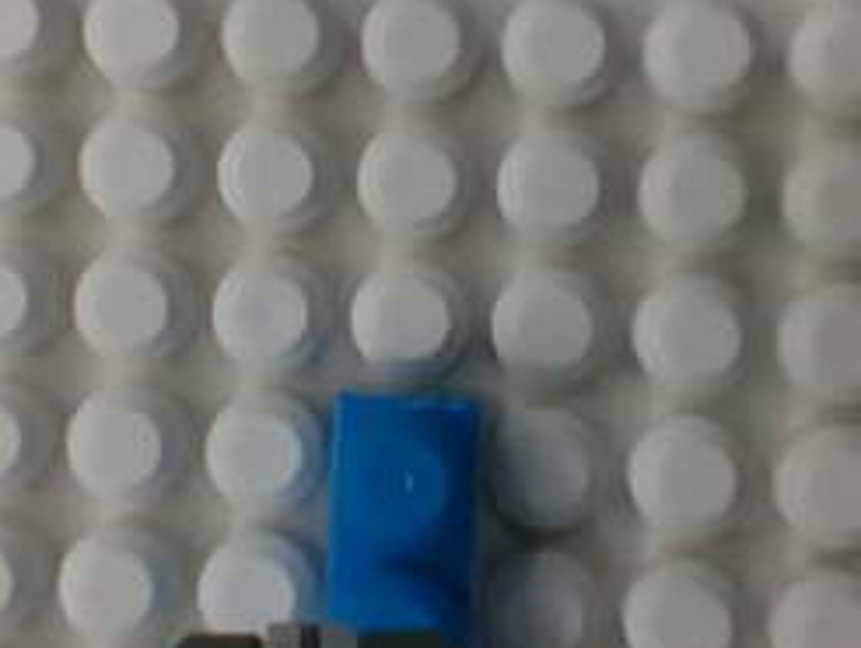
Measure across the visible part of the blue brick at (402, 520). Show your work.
Real span: about 2.9 cm
Edges: (329, 517), (472, 524)
Span in the image = sqrt((472 - 329)^2 + (524 - 517)^2) = 143 px
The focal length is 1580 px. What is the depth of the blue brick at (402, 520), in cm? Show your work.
Distance from the camera = focal length * real span / span in the image = 1580 * 2.9 / 143 = 32.0 cm
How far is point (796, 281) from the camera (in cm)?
35.2
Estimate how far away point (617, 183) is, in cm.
35.5
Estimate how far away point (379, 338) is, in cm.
35.2
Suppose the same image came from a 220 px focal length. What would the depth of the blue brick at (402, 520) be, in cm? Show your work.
Distance from the camera = focal length * real span / span in the image = 220 * 2.9 / 143 = 4.5 cm
